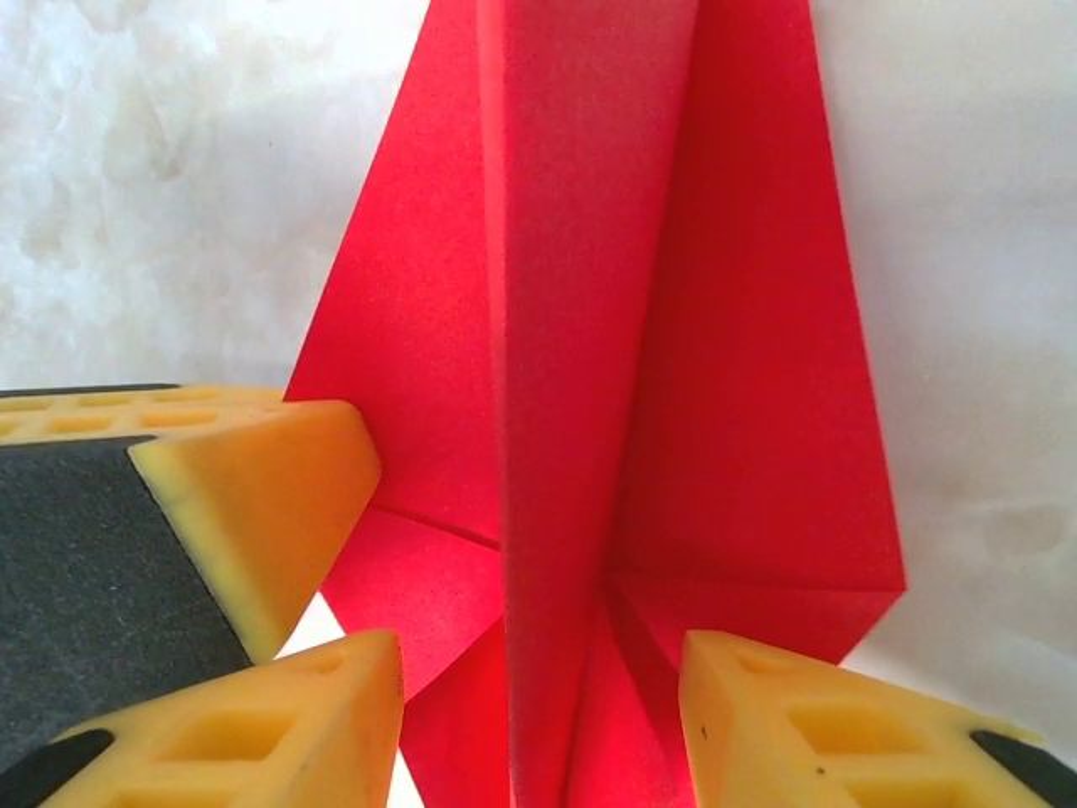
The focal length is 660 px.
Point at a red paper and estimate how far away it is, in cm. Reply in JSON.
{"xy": [724, 472], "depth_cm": 9.9}
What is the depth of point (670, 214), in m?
0.10
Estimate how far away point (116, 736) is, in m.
0.06
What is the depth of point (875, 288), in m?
0.09
